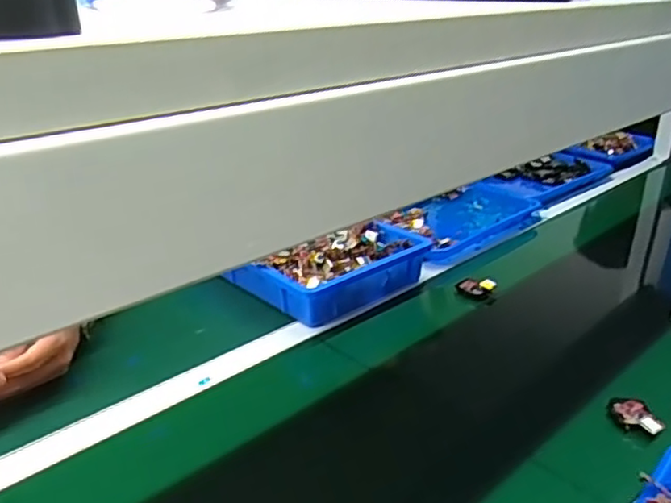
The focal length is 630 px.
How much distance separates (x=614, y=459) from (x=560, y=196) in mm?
733

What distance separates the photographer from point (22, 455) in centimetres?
62.1

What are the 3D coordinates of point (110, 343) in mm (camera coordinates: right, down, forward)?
(-272, 112, 763)

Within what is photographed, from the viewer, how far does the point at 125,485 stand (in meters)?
0.66

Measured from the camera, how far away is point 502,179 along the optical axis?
53.87 inches

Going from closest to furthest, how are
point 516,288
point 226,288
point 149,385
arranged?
1. point 149,385
2. point 226,288
3. point 516,288

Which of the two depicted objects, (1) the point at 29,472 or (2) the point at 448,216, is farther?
(2) the point at 448,216

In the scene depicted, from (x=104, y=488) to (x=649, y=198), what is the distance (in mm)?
1416

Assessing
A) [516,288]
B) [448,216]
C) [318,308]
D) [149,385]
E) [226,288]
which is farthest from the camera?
[516,288]

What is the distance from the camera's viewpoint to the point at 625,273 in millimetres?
1685

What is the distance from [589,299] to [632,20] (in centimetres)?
163.3

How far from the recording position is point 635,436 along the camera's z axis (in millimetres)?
641

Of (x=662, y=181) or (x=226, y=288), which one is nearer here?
(x=226, y=288)

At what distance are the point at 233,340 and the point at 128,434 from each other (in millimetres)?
179

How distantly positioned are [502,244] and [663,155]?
0.69 meters

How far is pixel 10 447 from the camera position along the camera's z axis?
2.112 ft

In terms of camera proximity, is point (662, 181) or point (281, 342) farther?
point (662, 181)

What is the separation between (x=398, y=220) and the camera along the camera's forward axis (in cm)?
110.0

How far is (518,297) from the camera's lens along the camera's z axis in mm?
1445

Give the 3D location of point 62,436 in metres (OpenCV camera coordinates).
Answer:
(-0.280, 0.190, 0.645)

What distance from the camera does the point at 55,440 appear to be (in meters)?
0.64

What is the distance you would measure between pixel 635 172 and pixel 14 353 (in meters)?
1.38

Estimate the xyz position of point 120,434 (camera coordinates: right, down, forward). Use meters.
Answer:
(-0.224, 0.192, 0.658)
